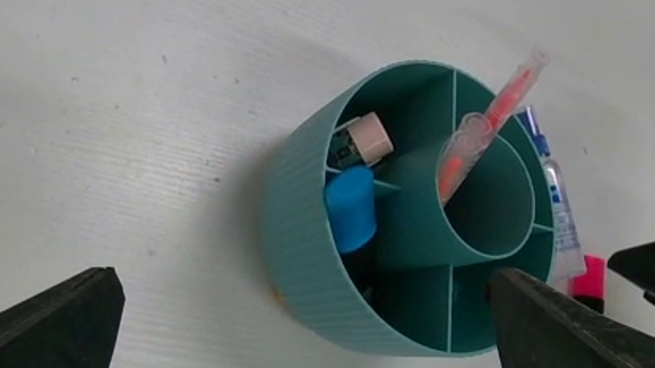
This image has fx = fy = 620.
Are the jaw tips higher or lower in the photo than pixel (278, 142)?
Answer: Lower.
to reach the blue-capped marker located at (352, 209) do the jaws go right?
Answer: Yes.
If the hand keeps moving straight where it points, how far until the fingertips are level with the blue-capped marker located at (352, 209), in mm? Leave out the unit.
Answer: 88
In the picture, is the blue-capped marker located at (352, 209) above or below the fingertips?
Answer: Above.
